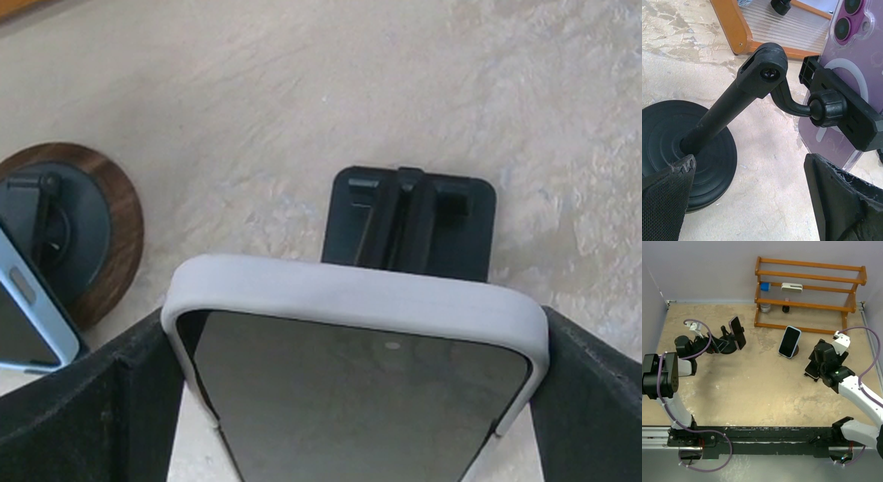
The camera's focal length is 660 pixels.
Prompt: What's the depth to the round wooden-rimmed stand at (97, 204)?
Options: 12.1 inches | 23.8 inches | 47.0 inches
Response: 12.1 inches

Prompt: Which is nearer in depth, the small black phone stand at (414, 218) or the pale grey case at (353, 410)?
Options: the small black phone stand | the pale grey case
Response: the pale grey case

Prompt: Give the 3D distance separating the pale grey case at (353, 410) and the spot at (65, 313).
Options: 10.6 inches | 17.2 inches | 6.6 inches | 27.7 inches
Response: 6.6 inches

